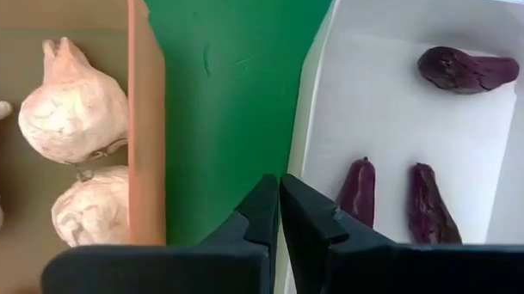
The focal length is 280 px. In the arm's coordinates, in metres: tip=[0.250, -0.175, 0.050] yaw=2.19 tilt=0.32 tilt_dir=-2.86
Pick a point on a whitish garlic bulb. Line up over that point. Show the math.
Whitish garlic bulb: at (73, 113)
Spot straight below the gripper: (258, 169)
Offset right in the image: about -0.083 m
Offset up in the image: about 0.031 m
Image right, in the arm's axes = (cos(yaw), sin(yaw)) = (cos(2.19), sin(2.19)) = (-0.580, 0.814)
Image up, in the arm's axes = (-sin(yaw), cos(yaw)) = (-0.814, -0.580)
Move = offset right * image right + offset up * image up = -0.083 * (-0.580, 0.814) + 0.031 * (-0.814, -0.580) = (0.023, -0.086) m
Target = tip + move = (0.250, -0.175) + (0.023, -0.086) = (0.273, -0.261) m
Distance to move = sqrt(0.023^2 + (-0.086)^2) = 0.089 m
Lined up before moving (within 0.02 m)? 0.089 >= 0.02, so no
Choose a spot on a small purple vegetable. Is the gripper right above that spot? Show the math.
Small purple vegetable: at (433, 226)
Spot straight below the gripper: (258, 169)
Offset right in the image: about 0.088 m
Offset up in the image: about -0.027 m
Image right, in the arm's axes = (cos(yaw), sin(yaw)) = (cos(2.19), sin(2.19)) = (-0.580, 0.814)
Image up, in the arm's axes = (-sin(yaw), cos(yaw)) = (-0.814, -0.580)
Move = offset right * image right + offset up * image up = 0.088 * (-0.580, 0.814) + (-0.027) * (-0.814, -0.580) = (-0.029, 0.087) m
Target = tip + move = (0.250, -0.175) + (-0.029, 0.087) = (0.221, -0.088) m
Distance to move = sqrt((-0.029)^2 + 0.087^2) = 0.092 m
Lined up (within 0.02 m)? 0.092 >= 0.02, so no
